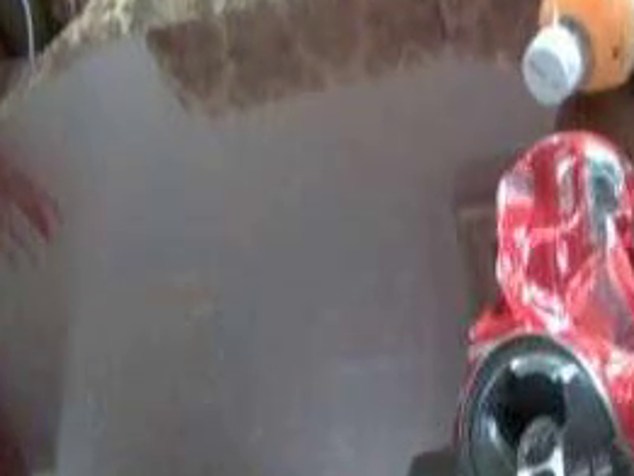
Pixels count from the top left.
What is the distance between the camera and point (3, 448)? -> Around 40.8 cm.
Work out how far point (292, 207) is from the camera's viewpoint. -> Around 50.5 cm.
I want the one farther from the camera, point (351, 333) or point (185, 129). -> Point (185, 129).
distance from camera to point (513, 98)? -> Around 52.4 cm.
